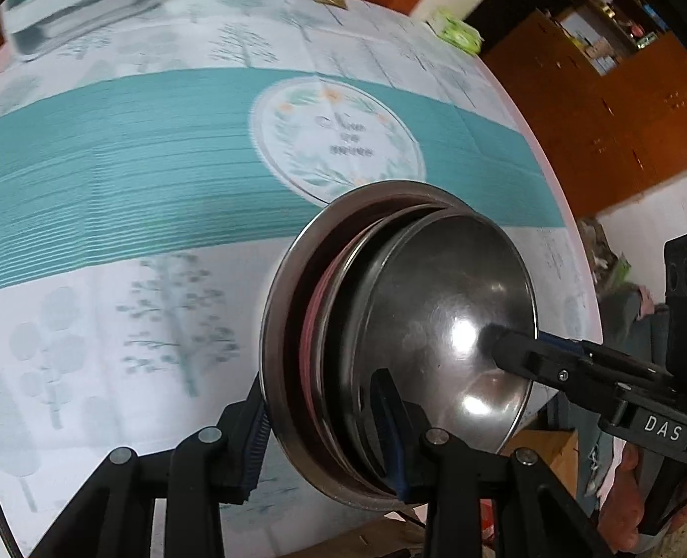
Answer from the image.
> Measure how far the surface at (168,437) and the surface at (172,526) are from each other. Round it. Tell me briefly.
The surface at (168,437) and the surface at (172,526) sit about 0.16 m from each other.
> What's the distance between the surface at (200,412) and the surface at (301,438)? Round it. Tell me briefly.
The straight-line distance between the surface at (200,412) and the surface at (301,438) is 0.12 m.
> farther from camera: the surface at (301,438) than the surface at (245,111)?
no
